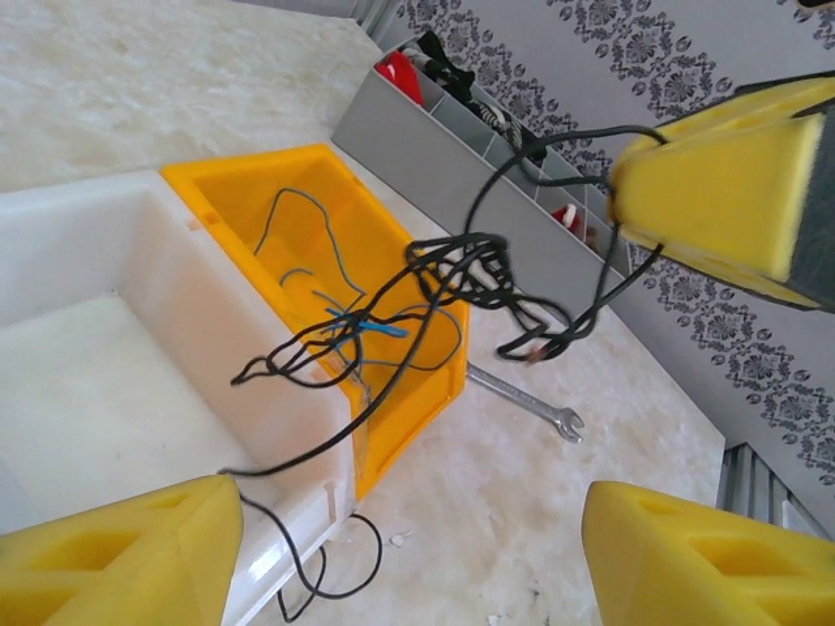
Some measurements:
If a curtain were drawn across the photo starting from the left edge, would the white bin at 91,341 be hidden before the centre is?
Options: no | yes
yes
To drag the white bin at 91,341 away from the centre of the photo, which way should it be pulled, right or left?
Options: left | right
left
